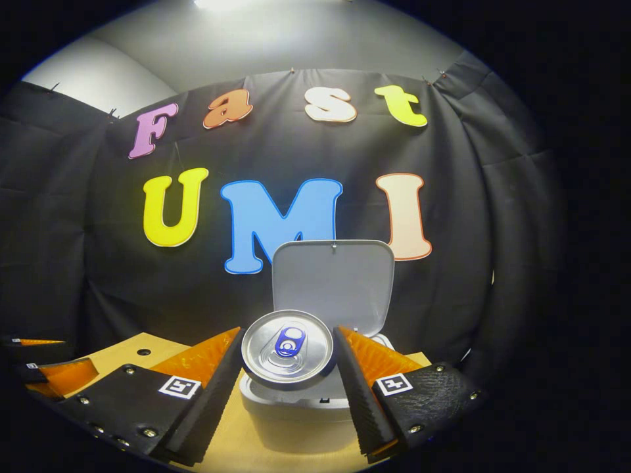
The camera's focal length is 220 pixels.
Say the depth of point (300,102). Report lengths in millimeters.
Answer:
607 millimeters
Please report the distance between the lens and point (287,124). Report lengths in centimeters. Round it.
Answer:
60 centimeters
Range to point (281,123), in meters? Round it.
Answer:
0.60 meters
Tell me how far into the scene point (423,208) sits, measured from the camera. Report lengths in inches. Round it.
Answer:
23 inches
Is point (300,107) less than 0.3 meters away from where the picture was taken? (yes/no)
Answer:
No
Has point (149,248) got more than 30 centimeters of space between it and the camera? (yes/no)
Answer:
Yes
